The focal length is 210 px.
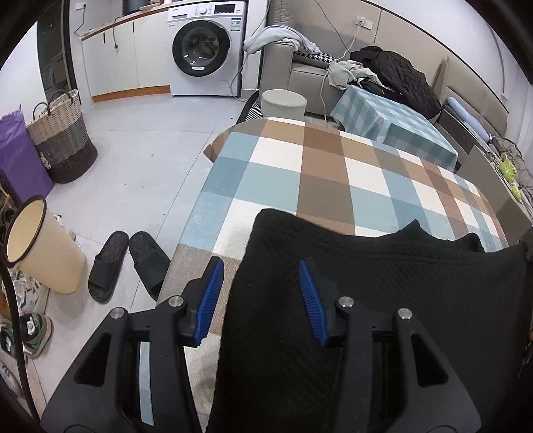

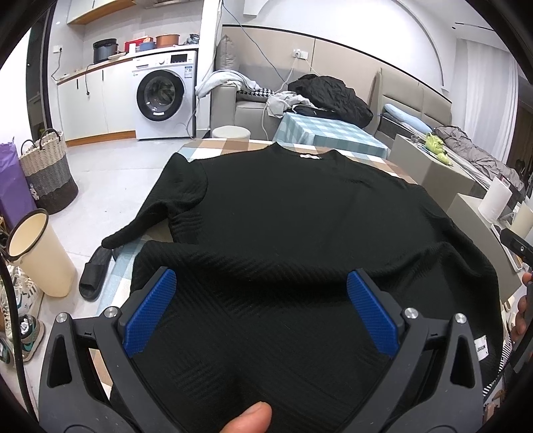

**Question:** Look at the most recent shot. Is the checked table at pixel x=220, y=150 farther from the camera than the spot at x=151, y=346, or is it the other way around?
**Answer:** Given the checked table at pixel x=220, y=150 and the spot at x=151, y=346, the farther one from the lens is the checked table at pixel x=220, y=150.

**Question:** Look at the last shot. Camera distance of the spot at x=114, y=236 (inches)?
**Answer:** The distance from the camera to the spot at x=114, y=236 is 11.3 inches.

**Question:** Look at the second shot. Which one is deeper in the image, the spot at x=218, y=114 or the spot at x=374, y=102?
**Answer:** When the spot at x=374, y=102 and the spot at x=218, y=114 are compared by camera distance, the farther is the spot at x=374, y=102.

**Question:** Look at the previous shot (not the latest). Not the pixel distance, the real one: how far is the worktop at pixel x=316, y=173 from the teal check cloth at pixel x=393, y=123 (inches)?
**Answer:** The worktop at pixel x=316, y=173 and the teal check cloth at pixel x=393, y=123 sit about 31.2 inches from each other.

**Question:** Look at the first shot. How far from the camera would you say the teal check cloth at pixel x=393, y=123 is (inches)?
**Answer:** The teal check cloth at pixel x=393, y=123 is at a depth of 29.0 inches.

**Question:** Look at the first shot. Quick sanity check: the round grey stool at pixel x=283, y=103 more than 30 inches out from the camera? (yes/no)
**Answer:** Yes.

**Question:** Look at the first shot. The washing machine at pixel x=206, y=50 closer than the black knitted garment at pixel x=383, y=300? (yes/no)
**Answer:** No.

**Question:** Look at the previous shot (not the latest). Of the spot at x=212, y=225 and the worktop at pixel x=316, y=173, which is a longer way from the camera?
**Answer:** From the camera's viewpoint, the farther of the spot at x=212, y=225 and the worktop at pixel x=316, y=173 is the worktop at pixel x=316, y=173.

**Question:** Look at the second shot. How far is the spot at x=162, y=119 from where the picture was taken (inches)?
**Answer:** The spot at x=162, y=119 appears at a camera distance of 70.5 inches.

